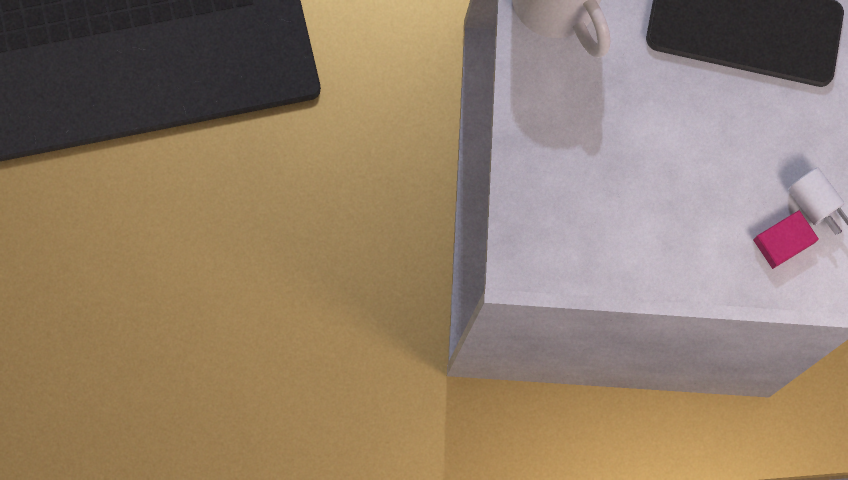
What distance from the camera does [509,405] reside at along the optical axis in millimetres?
1926

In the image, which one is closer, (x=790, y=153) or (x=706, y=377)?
(x=790, y=153)

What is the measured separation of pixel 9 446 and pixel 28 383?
58 millimetres

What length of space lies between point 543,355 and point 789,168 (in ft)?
0.899

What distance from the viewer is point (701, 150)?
5.528 feet

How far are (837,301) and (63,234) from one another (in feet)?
2.288

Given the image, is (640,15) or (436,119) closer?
(640,15)

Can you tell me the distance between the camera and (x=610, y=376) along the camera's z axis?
1.892 meters

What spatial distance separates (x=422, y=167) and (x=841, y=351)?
418 millimetres

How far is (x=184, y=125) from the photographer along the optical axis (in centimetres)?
196.5

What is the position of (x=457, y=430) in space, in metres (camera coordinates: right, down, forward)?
(0.030, 0.170, 1.917)

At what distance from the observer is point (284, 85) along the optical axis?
6.464 ft

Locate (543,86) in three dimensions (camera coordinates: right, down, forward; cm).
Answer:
(9.4, -12.0, 168.7)

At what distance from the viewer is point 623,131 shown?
168.3 cm

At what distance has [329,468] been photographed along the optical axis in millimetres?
1898

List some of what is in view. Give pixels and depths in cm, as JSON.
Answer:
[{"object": "block", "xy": [785, 239], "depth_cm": 165.7}, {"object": "charger", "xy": [818, 199], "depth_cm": 165.6}]

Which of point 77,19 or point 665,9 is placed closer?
point 665,9

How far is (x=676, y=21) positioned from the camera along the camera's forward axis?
170.1cm
